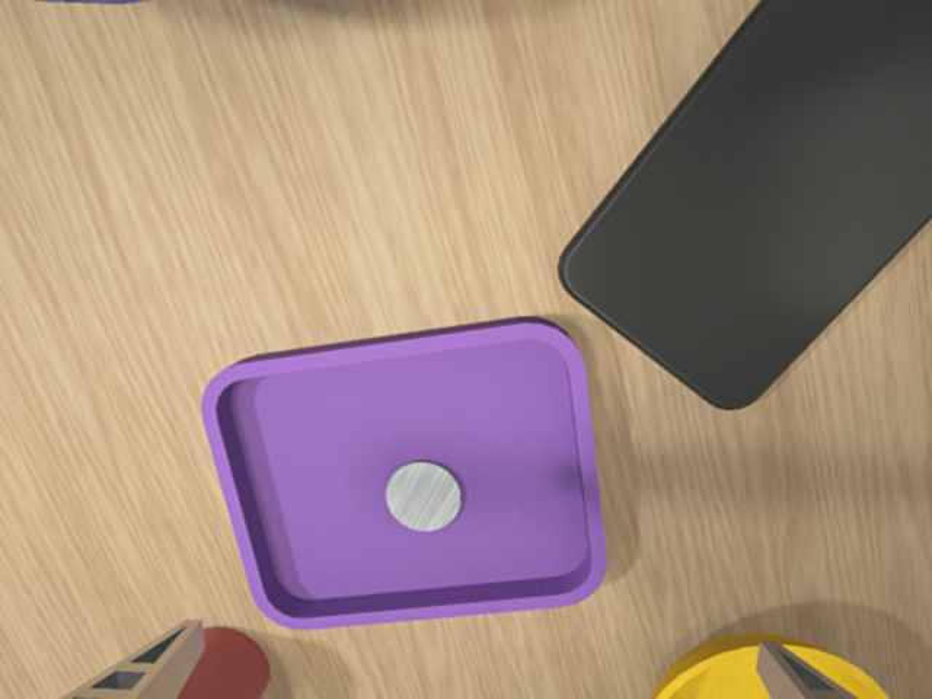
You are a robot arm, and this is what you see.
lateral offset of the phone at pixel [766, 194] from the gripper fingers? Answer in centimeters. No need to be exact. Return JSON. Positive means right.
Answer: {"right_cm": 8}
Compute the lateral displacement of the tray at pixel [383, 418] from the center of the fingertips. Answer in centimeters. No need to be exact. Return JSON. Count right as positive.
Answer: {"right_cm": -3}
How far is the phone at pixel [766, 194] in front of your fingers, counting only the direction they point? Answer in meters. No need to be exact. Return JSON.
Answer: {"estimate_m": 0.07}
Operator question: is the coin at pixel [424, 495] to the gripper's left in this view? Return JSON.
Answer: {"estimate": true}
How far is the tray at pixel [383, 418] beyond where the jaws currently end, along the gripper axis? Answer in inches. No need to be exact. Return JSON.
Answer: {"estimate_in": 3}
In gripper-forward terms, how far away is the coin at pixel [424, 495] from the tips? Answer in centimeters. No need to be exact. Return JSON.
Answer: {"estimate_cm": 7}
